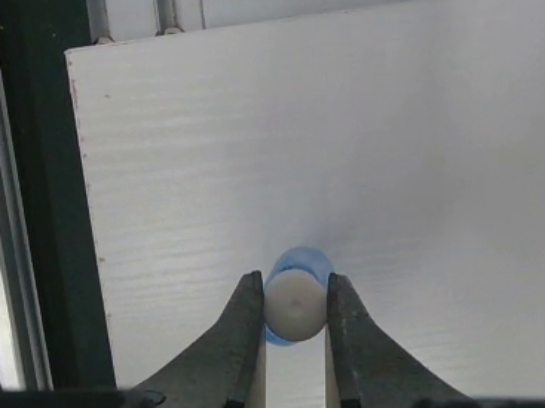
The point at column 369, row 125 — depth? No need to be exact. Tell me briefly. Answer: Maybe 0.22 m.
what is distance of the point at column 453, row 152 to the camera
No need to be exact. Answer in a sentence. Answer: The camera is 0.21 m from the point at column 453, row 152.
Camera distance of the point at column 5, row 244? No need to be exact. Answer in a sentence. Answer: It's roughly 0.24 m from the lens.
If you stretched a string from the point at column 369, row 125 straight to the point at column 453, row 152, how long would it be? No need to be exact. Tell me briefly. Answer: approx 0.03 m
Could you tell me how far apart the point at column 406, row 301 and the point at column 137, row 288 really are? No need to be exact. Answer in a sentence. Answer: I get 0.11 m.
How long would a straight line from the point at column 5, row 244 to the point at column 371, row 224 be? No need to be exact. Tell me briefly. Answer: 0.15 m
